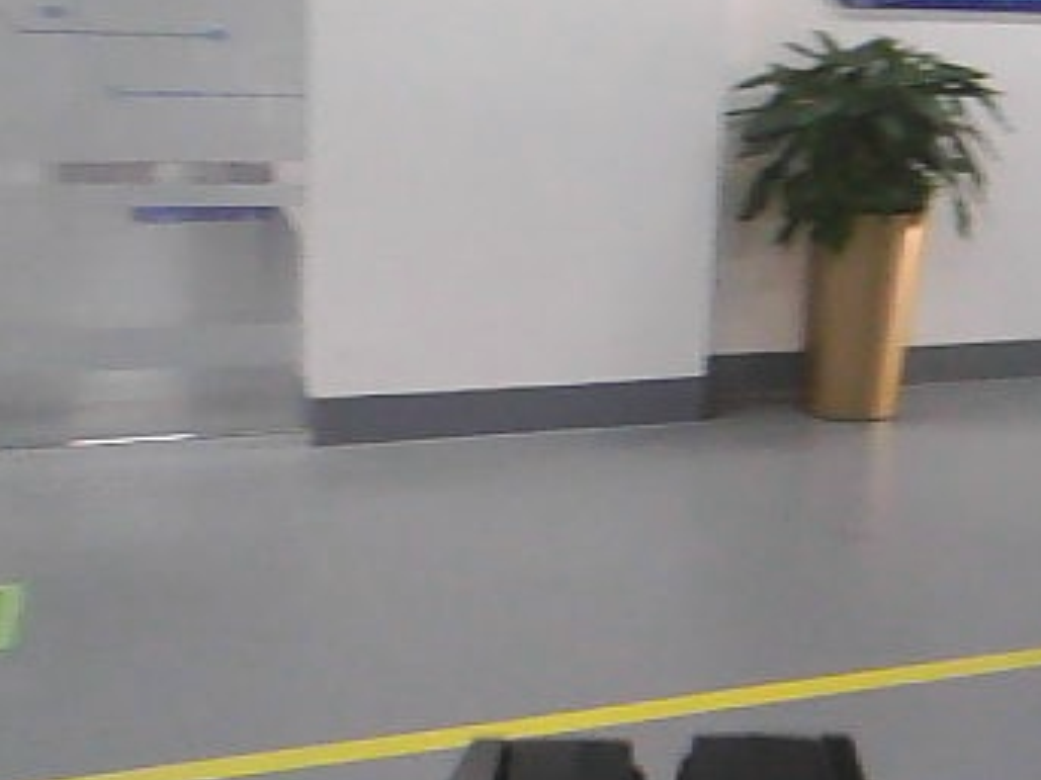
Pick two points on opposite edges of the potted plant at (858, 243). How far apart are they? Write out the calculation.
Physical size ≈ 91.0 cm
Edge pixels: (850, 418), (868, 39)
Size in the image = √((868 − 850)² + (418 − 39)²) = 379 px
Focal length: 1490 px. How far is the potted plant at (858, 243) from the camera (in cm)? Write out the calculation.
Depth = focal length × physical size ÷ size in the image = 1490 × 91.0 ÷ 379 = 357.8 cm
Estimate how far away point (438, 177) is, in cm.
327.1
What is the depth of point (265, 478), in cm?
308.6
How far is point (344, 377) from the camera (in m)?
3.306
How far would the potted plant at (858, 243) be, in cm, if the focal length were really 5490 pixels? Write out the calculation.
Depth = focal length × physical size ÷ size in the image = 5490 × 91.0 ÷ 379 = 1318.2 cm
